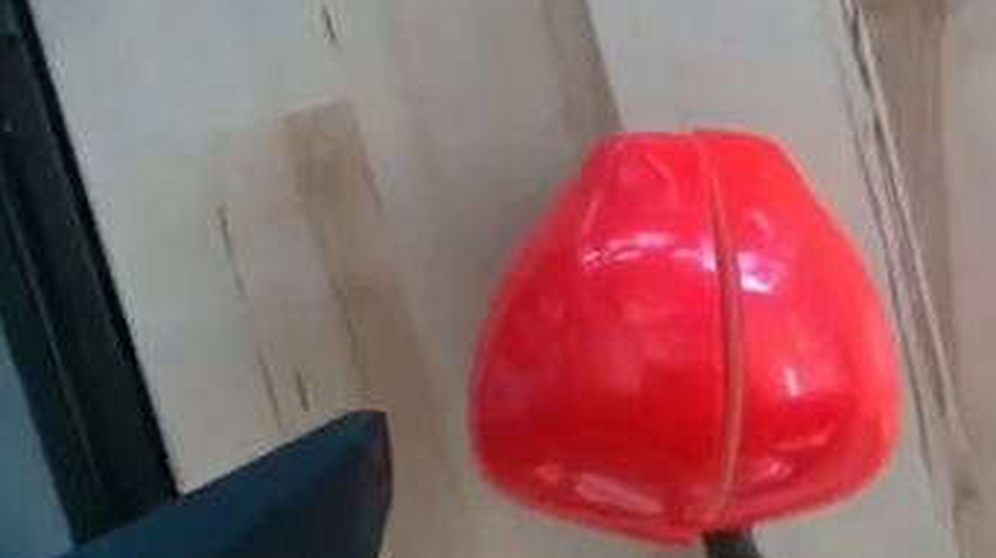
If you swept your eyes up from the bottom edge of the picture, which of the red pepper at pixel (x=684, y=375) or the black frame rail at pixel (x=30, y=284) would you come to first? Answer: The red pepper
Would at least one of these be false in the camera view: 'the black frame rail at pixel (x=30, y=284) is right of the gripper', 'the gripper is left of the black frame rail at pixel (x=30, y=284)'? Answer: Yes
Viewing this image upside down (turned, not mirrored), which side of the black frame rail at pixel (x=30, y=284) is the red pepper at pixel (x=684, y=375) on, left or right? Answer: Left
